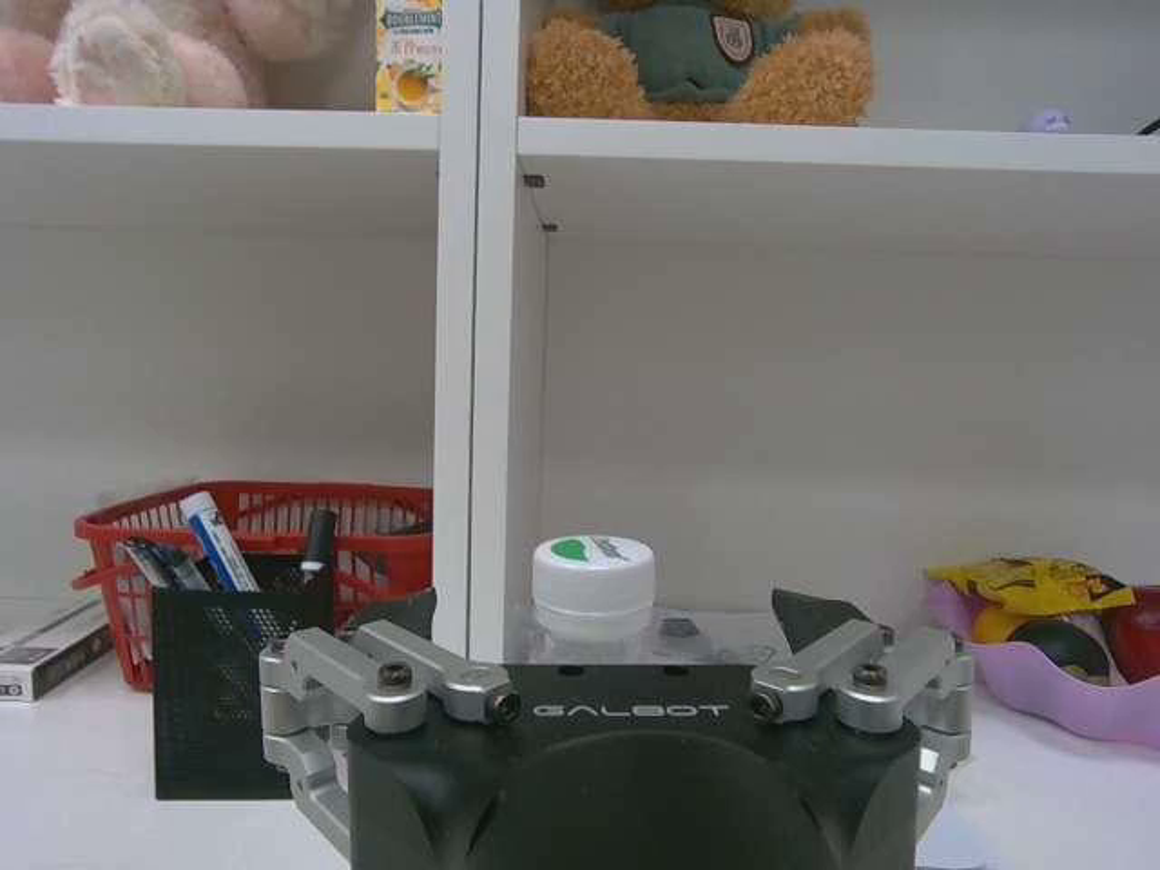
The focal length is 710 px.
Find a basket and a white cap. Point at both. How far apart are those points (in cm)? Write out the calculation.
Basket: at (385, 521), depth ≈ 60.1 cm
White cap: at (593, 580), depth ≈ 18.0 cm
Offset across the image ≈ 16.6 cm
Depth offset = 60.1 − 18.0 = 42.1 cm
Straight-line distance = √(offset across the image² + depth offset²) = √(16.6² + 42.1²) = 45.3 cm
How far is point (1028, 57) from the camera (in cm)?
55.3
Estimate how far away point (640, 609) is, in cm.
18.8
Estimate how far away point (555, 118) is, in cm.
37.5
